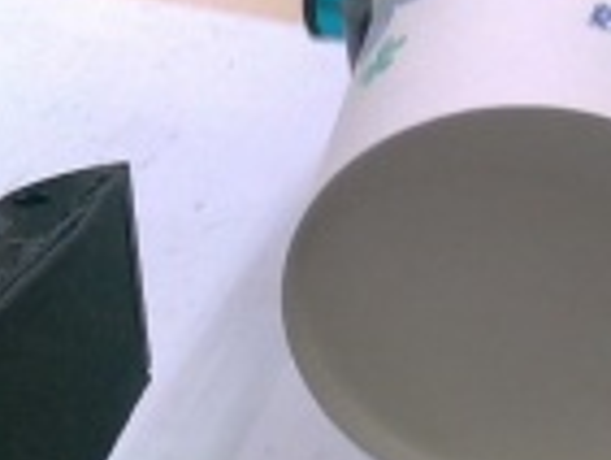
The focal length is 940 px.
(1) Tell me how far into the scene the point at (600, 210) sits, measured from the camera. Give it in centimetres. Reply in plain English.
Solution: I'd say 8.2 cm.
(2) Is distance camera to the point at (487, 392) smaller than 13 cm? Answer yes or no.
Solution: yes
(3) i need the depth for the point at (188, 305)
Give it in centimetres. Reply in plain English.
Solution: About 31.0 cm.
(4) Tell me the distance from the camera to the point at (348, 158). Give it in centimetres. Reply in plain English.
Solution: The depth is 8.7 cm.
(5) Which sits closer to the camera, the point at (179, 353) or the point at (465, 353), in this frame? Reply in plain English.
Solution: The point at (465, 353).
(6) How far is the point at (435, 353) from me, looking through this camera? Give it in centimetres. Reply in plain English.
Solution: The point at (435, 353) sits about 9.3 cm away.
